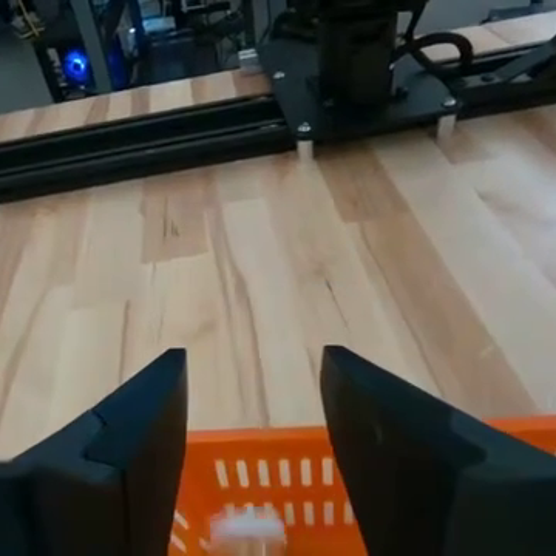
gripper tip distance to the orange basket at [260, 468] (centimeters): 7.1
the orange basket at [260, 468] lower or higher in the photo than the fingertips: lower
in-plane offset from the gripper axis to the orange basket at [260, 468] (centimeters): right by 0.5, down by 6.0
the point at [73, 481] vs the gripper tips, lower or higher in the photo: lower
